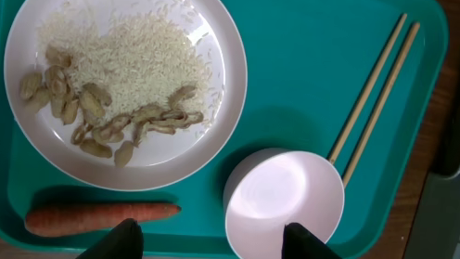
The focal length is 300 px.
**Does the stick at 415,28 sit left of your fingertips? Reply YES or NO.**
NO

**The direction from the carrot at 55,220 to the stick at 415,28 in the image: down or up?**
Up

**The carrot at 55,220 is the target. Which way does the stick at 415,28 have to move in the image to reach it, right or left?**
Left

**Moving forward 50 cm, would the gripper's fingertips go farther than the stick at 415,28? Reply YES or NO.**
YES

